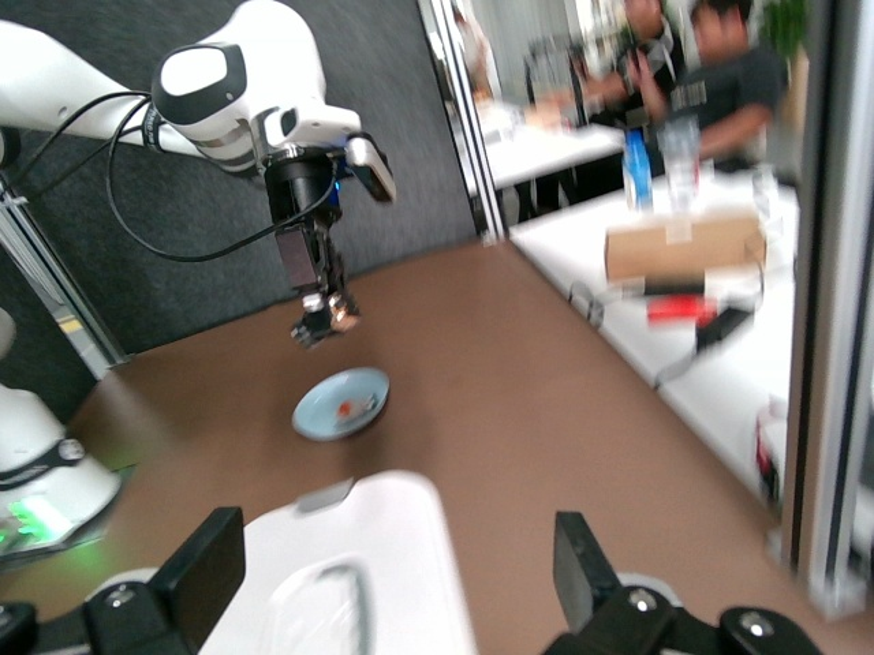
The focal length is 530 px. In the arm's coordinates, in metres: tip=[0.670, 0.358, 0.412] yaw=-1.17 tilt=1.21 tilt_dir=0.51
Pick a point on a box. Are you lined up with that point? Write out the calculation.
Box: pixel (395, 526)
Spot straight below the gripper: below the image
Gap right in the image: about -0.105 m
Gap up in the image: about 0.242 m
Image right, in the arm's axes = (cos(yaw), sin(yaw)) = (cos(-1.17), sin(-1.17)) = (0.390, -0.921)
Image up, in the arm's axes = (-sin(yaw), cos(yaw)) = (0.921, 0.390)
Move = gap right * image right + gap up * image up = -0.105 * (0.390, -0.921) + 0.242 * (0.921, 0.390) = (0.182, 0.191) m
New position = tip + move = (0.670, 0.358) + (0.182, 0.191) = (0.852, 0.549) m
Length of the move = sqrt(0.182^2 + 0.191^2) = 0.264 m
Lined up (within 0.02 m)? 0.264 >= 0.02, so no
